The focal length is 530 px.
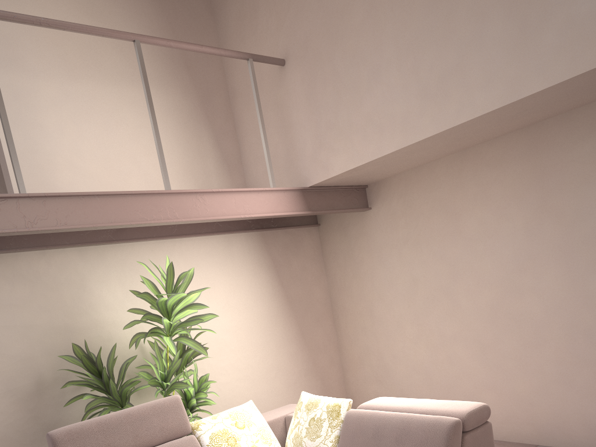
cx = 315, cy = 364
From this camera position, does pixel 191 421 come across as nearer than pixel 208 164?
Yes

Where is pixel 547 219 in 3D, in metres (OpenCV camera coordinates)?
(1.55, -0.97, 3.53)

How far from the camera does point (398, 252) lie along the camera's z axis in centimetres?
453

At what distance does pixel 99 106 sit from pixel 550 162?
325 cm

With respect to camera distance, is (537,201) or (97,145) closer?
(537,201)

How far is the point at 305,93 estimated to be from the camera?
3.99 metres

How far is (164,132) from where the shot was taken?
14.1 feet

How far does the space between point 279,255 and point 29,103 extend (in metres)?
2.22

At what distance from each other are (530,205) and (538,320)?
0.79m

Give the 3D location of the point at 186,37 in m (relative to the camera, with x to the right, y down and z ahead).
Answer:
(-1.08, -2.74, 4.42)

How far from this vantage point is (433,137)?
3310 millimetres

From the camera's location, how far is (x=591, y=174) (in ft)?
10.7

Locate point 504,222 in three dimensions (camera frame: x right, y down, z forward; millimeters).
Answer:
(1345, -1013, 3753)

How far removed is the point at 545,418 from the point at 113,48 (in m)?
4.28

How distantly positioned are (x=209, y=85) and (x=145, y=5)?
72 cm

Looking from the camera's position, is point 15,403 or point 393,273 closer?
point 15,403

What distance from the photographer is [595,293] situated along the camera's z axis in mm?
3412

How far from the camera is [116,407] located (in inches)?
138

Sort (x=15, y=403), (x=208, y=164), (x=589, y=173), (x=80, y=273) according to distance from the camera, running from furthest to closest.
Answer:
(x=208, y=164), (x=80, y=273), (x=15, y=403), (x=589, y=173)

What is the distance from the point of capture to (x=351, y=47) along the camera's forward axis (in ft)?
11.7

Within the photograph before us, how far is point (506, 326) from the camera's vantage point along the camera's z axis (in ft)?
12.9

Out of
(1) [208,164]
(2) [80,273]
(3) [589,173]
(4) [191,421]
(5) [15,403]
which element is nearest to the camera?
(3) [589,173]

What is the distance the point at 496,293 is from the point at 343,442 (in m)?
1.75
